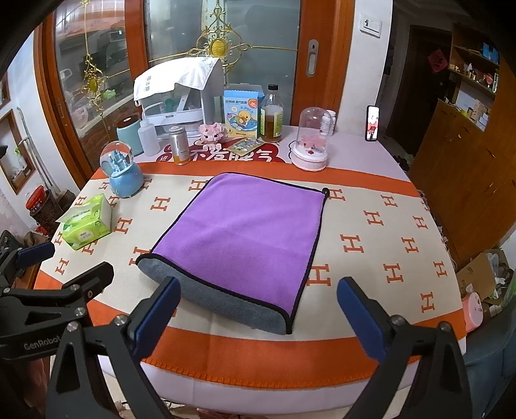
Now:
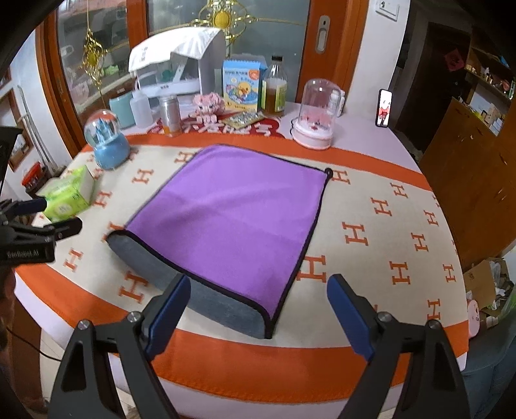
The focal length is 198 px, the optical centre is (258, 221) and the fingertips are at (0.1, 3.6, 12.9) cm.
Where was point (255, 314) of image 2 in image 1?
[276, 315]
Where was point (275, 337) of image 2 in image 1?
[294, 333]
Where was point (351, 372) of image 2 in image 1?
[359, 358]
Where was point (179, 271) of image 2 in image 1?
[208, 286]
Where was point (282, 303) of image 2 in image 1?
[296, 304]
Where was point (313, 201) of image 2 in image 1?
[314, 219]
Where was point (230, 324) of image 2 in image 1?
[257, 325]
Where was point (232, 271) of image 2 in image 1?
[253, 283]
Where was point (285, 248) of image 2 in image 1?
[294, 260]
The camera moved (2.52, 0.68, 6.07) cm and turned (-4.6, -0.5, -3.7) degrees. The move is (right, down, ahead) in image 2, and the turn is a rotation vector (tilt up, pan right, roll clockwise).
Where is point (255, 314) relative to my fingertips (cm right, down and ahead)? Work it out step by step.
Same point in image 1: (276, 315)
Lens distortion: too large to triangulate
Estimated depth: about 22.3 cm
Right of the camera: about -0.4 cm
Down from the camera: about 11.4 cm
Offset = (right, down, depth) - fingertips = (-0.4, 11.4, 22.3) - (0.1, 3.6, 12.9) = (-0.5, 7.8, 9.4) cm
Would the fingertips close on that exact spot? no
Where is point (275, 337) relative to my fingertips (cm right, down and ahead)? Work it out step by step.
Same point in image 1: (294, 333)
Lens distortion: too large to triangulate
Estimated depth: about 22.5 cm
Right of the camera: about 2.2 cm
Down from the camera: about 15.1 cm
Offset = (right, down, depth) - fingertips = (2.2, 15.1, 22.5) - (0.1, 3.6, 12.9) = (2.1, 11.5, 9.6) cm
Would the fingertips close on that exact spot? no
